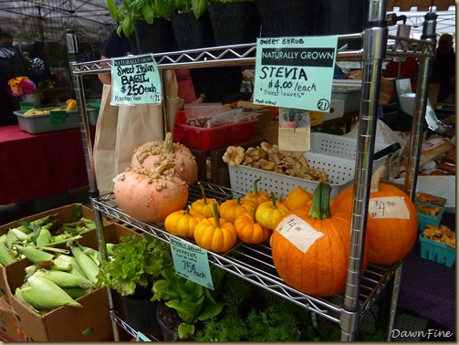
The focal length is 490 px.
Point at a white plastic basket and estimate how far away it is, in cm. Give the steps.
Location: (289, 182)
Endpoints: (230, 182), (353, 171)
Span in the image = √((353 - 230)² + (182 - 171)²) = 123 px
True span ≈ 33.8 cm
Depth = focal length × true span / span in the image = 490 × 33.8 / 123 = 134.7 cm
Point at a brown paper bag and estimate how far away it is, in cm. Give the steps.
Location: (129, 130)
Endpoints: (96, 178), (174, 73)
Span in the image = √((174 - 96)² + (178 - 73)²) = 131 px
True span ≈ 40.0 cm
Depth = focal length × true span / span in the image = 490 × 40.0 / 131 = 149.6 cm
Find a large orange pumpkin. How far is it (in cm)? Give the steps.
Location: (313, 246)
Endpoints: (313, 295), (318, 183)
Span in the image = √((318 - 313)² + (295 - 183)²) = 112 px
True span ≈ 21.4 cm
Depth = focal length × true span / span in the image = 490 × 21.4 / 112 = 93.6 cm
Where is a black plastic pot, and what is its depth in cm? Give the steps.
Location: (192, 31)
Endpoints: (171, 21), (214, 41)
Span in the image = √((214 - 171)² + (41 - 21)²) = 47 px
True span ≈ 11.4 cm
Depth = focal length × true span / span in the image = 490 × 11.4 / 47 = 118.9 cm
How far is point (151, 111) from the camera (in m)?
1.47
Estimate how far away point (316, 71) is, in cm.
86.6
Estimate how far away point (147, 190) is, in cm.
117.8
